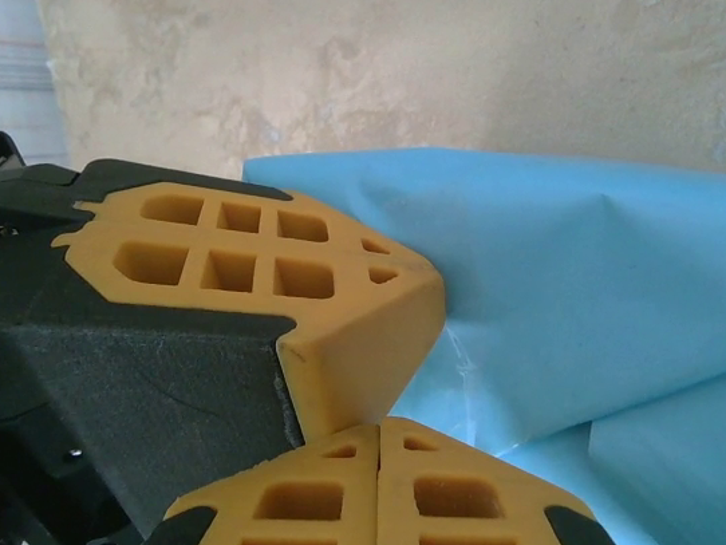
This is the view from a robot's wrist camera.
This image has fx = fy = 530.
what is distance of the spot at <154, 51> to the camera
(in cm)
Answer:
41.5 cm
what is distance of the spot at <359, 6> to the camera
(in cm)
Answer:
27.9 cm
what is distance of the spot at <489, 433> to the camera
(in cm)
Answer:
9.6 cm
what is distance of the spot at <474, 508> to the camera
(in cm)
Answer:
7.4 cm
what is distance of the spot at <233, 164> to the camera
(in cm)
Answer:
38.1 cm
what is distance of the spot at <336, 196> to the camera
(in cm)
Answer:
11.8 cm
